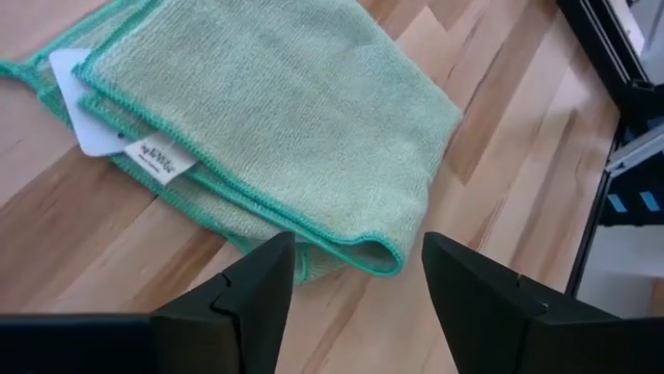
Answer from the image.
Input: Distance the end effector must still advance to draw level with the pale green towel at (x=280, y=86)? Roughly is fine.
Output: ~121 millimetres
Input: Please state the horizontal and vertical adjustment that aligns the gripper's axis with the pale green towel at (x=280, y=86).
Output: Left 44 millimetres, up 45 millimetres
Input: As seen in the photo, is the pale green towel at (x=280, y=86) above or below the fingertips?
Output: Above
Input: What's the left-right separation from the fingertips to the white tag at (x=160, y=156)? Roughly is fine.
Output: Left 96 millimetres
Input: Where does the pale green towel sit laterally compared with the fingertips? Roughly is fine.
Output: Left 44 millimetres
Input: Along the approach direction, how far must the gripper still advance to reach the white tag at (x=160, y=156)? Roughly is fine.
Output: ~64 millimetres
